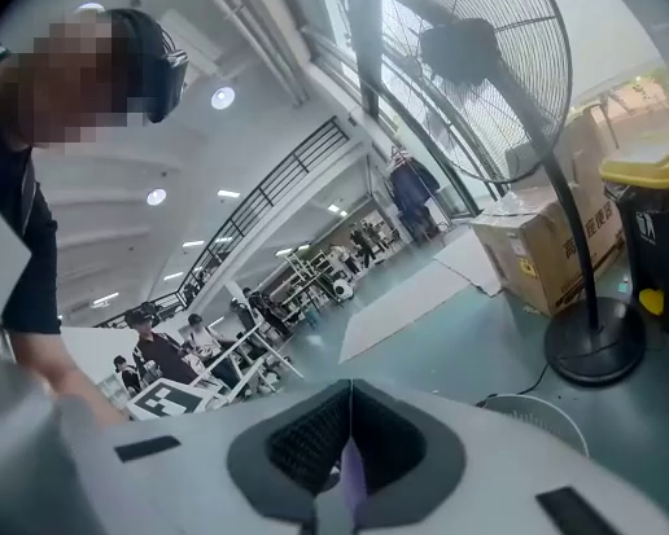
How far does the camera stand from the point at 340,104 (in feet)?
10.547

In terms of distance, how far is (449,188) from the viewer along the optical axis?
2760 mm

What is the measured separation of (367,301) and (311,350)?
1.040 m

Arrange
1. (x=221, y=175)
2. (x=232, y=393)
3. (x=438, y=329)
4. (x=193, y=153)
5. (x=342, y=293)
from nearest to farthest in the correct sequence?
(x=438, y=329), (x=232, y=393), (x=342, y=293), (x=193, y=153), (x=221, y=175)

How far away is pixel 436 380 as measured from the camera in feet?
2.569

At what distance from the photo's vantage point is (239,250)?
16.849 feet

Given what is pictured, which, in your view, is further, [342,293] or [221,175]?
[221,175]

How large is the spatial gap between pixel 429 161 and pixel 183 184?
6.035 m

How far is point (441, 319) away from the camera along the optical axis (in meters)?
1.181

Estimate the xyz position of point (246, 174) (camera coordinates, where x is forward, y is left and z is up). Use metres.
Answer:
(5.104, 2.466, 2.640)

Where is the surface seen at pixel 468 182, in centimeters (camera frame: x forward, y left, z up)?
(202.6, -162.9, 109.8)

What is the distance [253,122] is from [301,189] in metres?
2.329

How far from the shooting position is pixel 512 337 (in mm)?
653

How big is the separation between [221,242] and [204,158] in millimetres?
2437

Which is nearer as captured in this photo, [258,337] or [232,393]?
[232,393]

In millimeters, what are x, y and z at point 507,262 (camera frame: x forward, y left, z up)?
(750, -836, 43)

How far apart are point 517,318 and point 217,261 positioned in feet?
22.110

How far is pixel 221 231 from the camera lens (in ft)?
17.480

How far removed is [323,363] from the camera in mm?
1849

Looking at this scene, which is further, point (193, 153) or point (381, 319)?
point (193, 153)

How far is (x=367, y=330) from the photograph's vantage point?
186.1 cm

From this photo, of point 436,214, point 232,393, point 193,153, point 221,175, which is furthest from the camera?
point 221,175

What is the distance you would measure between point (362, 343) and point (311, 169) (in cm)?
432.8
